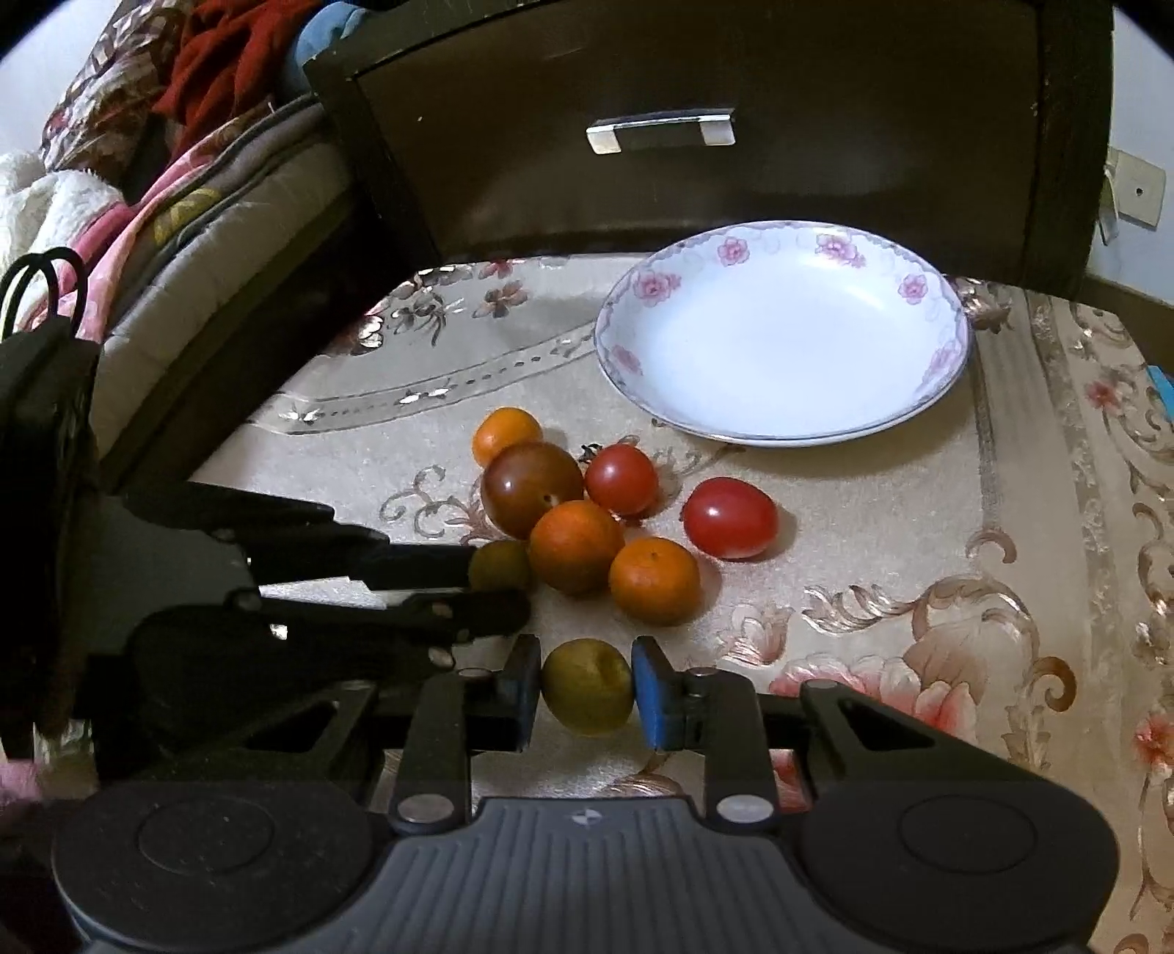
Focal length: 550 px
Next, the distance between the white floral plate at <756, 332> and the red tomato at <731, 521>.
126 mm.
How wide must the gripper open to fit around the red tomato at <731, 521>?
34 mm.
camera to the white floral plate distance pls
262 mm.
